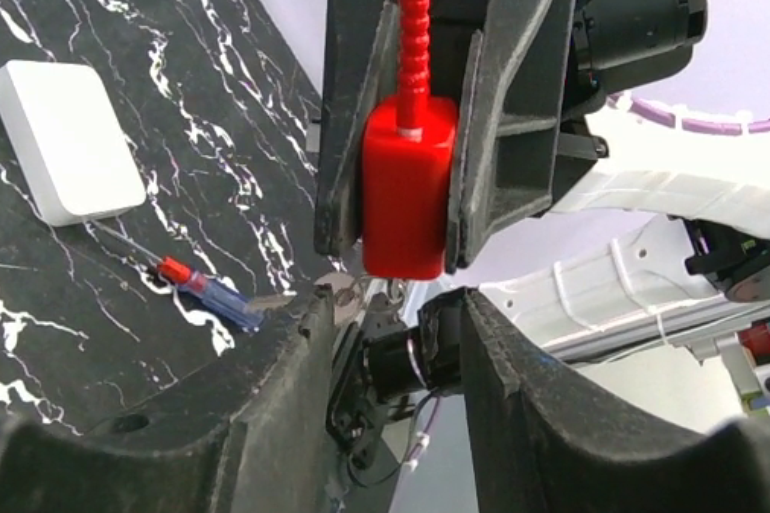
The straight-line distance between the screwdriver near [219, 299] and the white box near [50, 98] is 18 centimeters.
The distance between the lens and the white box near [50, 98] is 42 centimeters.
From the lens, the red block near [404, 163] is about 13 centimeters away.
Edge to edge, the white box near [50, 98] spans 7 centimeters.
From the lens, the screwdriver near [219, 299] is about 50 centimeters away.
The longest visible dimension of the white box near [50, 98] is 11 centimeters.
